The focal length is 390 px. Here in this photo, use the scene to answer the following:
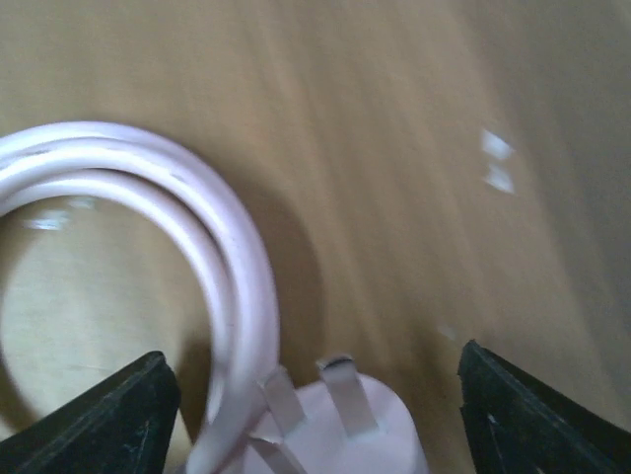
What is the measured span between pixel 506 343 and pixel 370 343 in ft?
0.121

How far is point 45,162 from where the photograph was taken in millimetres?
99

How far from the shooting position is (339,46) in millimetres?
108

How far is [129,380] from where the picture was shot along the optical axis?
7.3 cm

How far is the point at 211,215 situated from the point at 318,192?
2.9 centimetres

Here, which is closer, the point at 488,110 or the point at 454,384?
the point at 454,384

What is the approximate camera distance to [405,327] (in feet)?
0.338

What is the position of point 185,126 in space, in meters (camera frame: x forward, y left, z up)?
(0.106, 0.036, 0.031)

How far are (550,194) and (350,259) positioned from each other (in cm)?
5.9

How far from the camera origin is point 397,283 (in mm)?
104

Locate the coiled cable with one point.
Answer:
[246, 286]

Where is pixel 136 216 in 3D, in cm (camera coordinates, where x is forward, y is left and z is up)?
(10.4, 4.9, 0.6)

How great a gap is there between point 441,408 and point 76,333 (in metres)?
0.099

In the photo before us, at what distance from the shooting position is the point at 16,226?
10.3cm

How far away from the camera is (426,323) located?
0.103 metres

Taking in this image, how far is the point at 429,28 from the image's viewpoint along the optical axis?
109mm
